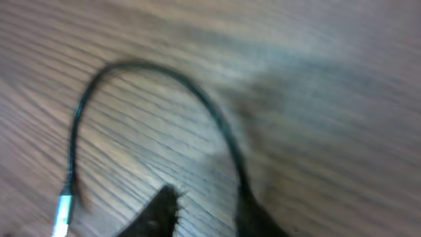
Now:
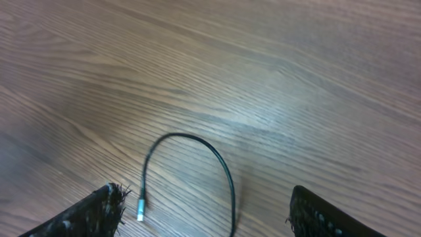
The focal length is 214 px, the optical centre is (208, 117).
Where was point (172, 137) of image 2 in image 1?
[121, 76]
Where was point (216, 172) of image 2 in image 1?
[209, 151]
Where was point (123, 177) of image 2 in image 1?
[38, 149]
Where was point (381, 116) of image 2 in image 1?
out of view
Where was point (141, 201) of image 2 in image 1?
[66, 198]
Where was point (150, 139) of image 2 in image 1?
[81, 78]
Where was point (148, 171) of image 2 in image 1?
[81, 141]
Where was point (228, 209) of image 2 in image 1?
[231, 227]
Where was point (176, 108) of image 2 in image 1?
[132, 15]
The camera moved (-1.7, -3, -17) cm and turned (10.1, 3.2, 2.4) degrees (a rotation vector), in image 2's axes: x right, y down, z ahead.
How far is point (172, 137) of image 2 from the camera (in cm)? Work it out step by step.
Match in image 1: (121, 76)
Lens distortion: small
With the camera's turn undone = (121, 76) rotated by (-10.1, -3.2, -2.4) degrees = (107, 118)
Parallax in x = 107 - 172 = -65 px
Pixels from centre = 107 - 208 = -101 px
Depth = (focal length · move right - pixels from centre · move ahead) / parallax = (214 · (-1.7) - (-101) · (-17)) / (-65) = (-363.8 - 1717) / (-65) = -2080.8 / (-65) = 32.0 cm
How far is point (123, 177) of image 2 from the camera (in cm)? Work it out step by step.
Match in image 1: (38, 149)
Lens distortion: small
With the camera's turn undone = (38, 149) rotated by (-10.1, -3.2, -2.4) degrees = (11, 200)
Parallax in x = 11 - 123 = -112 px
Pixels from centre = 11 - 208 = -197 px
Depth = (focal length · move right - pixels from centre · move ahead) / parallax = (214 · (-1.7) - (-197) · (-17)) / (-112) = (-363.8 - 3349) / (-112) = -3712.8 / (-112) = 33.1 cm
